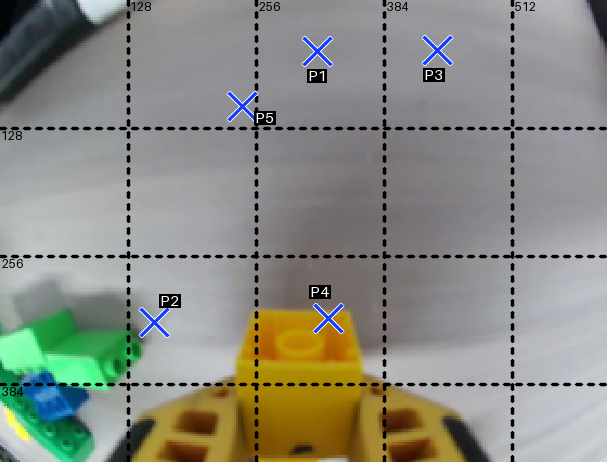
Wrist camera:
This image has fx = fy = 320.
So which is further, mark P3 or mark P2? It's mark P2.
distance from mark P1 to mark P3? It comes to 4.8 cm.
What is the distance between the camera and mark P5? It's about 10.8 cm away.
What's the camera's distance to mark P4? 9.1 cm.
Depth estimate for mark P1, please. Depth: 10.3 cm.
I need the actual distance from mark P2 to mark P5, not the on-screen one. ~9.5 cm
